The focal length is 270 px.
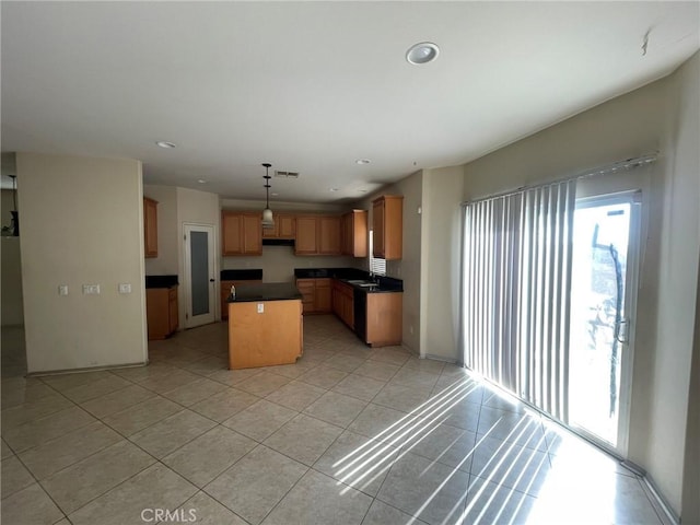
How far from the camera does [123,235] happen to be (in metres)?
3.60

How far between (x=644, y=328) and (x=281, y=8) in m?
2.91

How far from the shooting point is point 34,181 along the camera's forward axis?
3287 mm

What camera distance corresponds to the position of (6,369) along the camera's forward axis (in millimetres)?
3580

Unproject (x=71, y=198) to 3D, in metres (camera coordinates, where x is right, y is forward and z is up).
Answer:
(-3.49, 3.40, 0.80)

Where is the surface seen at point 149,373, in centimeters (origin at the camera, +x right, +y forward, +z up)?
(-258, 349, -143)

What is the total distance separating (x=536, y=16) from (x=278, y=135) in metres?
2.15

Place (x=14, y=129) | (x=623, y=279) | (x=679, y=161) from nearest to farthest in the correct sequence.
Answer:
1. (x=679, y=161)
2. (x=623, y=279)
3. (x=14, y=129)

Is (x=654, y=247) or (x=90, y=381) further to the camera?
(x=90, y=381)

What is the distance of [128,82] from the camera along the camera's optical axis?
183 centimetres

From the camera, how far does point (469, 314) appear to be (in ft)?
11.7

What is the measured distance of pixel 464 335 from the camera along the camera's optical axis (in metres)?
3.66

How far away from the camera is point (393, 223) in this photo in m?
4.55

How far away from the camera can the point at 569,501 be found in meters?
1.71

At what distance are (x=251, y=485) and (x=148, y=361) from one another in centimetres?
295

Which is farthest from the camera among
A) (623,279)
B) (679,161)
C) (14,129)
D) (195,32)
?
(14,129)

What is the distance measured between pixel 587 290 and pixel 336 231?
5.43 meters

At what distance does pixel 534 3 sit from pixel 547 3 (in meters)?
0.06

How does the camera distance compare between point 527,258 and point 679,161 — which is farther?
point 527,258

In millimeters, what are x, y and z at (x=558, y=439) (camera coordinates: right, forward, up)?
(1742, 2273, -1477)

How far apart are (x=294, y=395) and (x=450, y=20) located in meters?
3.30

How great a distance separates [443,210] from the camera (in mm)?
3838

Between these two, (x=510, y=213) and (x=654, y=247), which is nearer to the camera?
(x=654, y=247)
